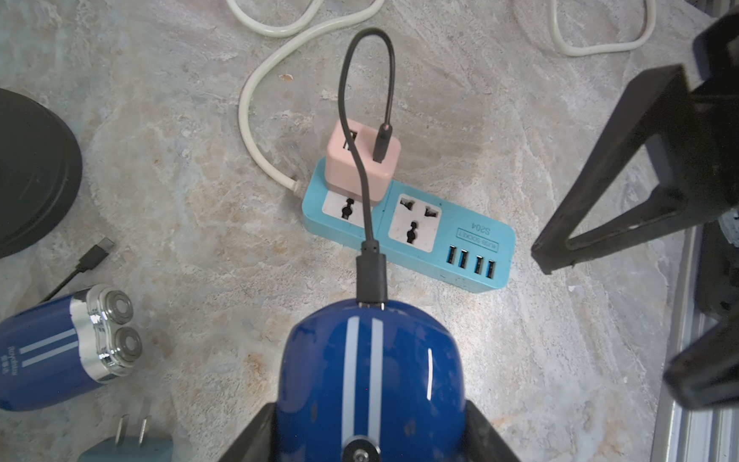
<question>the marble-pattern bench near (526, 401) vs the spot at pixel (158, 392), which is further away</question>
<answer>The marble-pattern bench near (526, 401).</answer>
<question>the spot at pixel (705, 45) vs the spot at pixel (160, 421), which is further away</question>
<answer>The spot at pixel (160, 421).</answer>
<question>the spot at pixel (425, 21) vs the turquoise plastic power strip near (452, 243), which is further away</question>
<answer>The spot at pixel (425, 21).</answer>
<question>the spot at pixel (207, 360) vs the spot at pixel (73, 89), which is further away</question>
<answer>The spot at pixel (73, 89).</answer>
